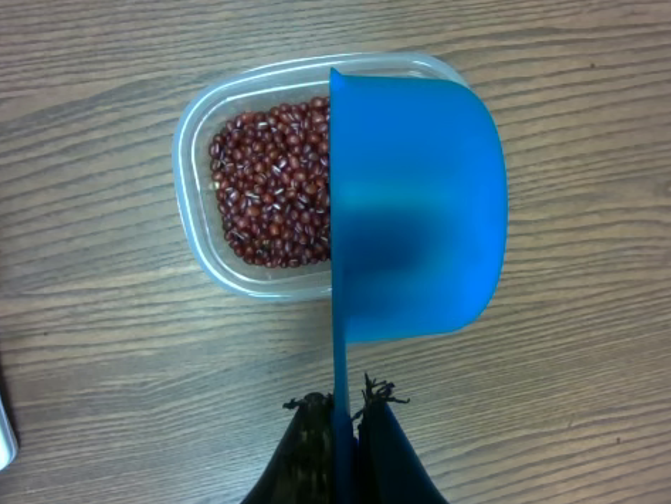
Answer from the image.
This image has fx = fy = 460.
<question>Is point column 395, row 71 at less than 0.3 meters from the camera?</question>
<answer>Yes</answer>
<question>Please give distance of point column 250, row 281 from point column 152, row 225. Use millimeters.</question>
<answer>100 millimeters</answer>
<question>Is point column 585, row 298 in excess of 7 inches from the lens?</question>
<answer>Yes</answer>
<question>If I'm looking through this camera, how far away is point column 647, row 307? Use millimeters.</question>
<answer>333 millimeters</answer>
